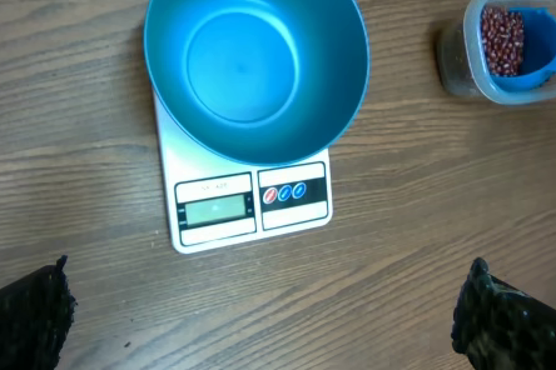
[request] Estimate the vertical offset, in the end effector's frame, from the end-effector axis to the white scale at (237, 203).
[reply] Down 12.9 cm.
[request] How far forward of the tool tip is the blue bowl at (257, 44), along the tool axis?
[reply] Roughly 28.4 cm.
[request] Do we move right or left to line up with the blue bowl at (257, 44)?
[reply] Left.
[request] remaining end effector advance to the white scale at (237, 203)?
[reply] Roughly 22.7 cm.
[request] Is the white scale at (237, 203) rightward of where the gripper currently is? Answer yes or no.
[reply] No.
